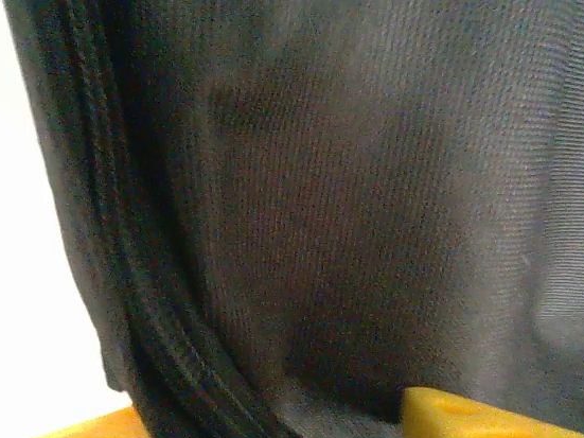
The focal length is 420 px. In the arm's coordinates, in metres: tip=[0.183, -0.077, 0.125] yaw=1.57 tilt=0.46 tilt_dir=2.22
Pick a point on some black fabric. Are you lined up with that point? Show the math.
Black fabric: pixel (330, 206)
Going straight down, the gripper lands at: (302, 406)
Gap right in the picture ≈ 0.004 m
Gap up in the picture ≈ 0.045 m
Picture right, in the arm's axes = (cos(yaw), sin(yaw)) = (cos(1.57), sin(1.57)) = (0.001, 1.000)
Picture up, in the arm's axes = (-sin(yaw), cos(yaw)) = (-1.000, 0.001)
Move = gap right × picture right + gap up × picture up = 0.004 × (0.001, 1.000) + 0.045 × (-1.000, 0.001) = (-0.045, 0.004) m
New position = tip + move = (0.183, -0.077) + (-0.045, 0.004) = (0.138, -0.073) m
Distance to move = √((-0.045)² + 0.004²) = 0.045 m
Lined up (within 0.02 m)? 0.045 ≥ 0.02, so no
